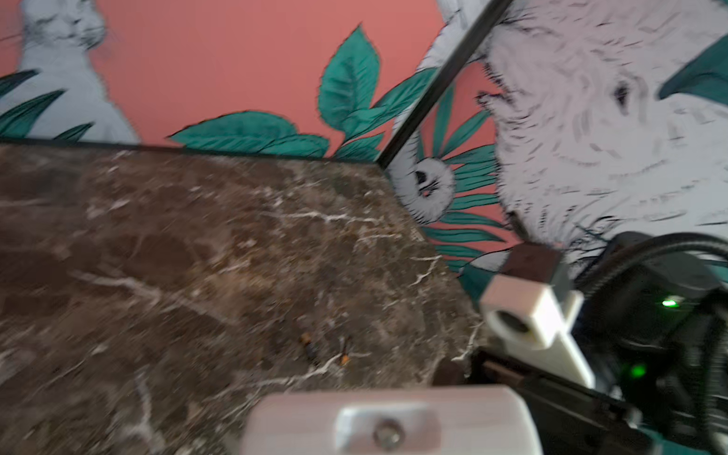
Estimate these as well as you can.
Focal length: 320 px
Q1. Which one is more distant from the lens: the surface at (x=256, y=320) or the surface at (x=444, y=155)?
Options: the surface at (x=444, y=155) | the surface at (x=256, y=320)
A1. the surface at (x=444, y=155)

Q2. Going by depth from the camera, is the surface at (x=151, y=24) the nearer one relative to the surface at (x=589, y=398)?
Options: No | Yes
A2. No

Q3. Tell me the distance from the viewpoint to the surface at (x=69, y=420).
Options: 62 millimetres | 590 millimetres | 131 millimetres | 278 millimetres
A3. 278 millimetres

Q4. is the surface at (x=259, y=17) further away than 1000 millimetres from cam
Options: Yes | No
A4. No

